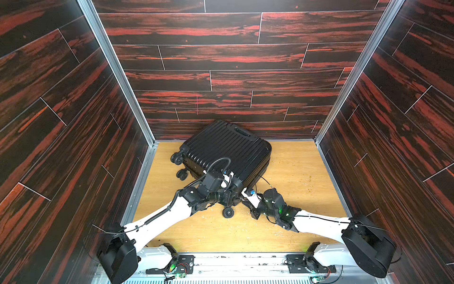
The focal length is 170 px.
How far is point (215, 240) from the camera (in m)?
0.822
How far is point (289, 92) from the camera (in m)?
0.965
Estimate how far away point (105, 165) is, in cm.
79.8
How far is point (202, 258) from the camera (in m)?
0.780
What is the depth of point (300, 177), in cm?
104.0
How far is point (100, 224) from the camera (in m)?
0.768
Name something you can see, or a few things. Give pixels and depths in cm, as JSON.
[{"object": "silver aluminium front rail", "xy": [211, 268], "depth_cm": 74.6}]
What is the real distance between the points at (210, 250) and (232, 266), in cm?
11.7
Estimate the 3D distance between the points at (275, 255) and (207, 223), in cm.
34.7
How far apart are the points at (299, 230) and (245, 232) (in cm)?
30.3
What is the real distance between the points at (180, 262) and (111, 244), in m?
0.386
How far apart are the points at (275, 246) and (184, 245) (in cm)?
42.6
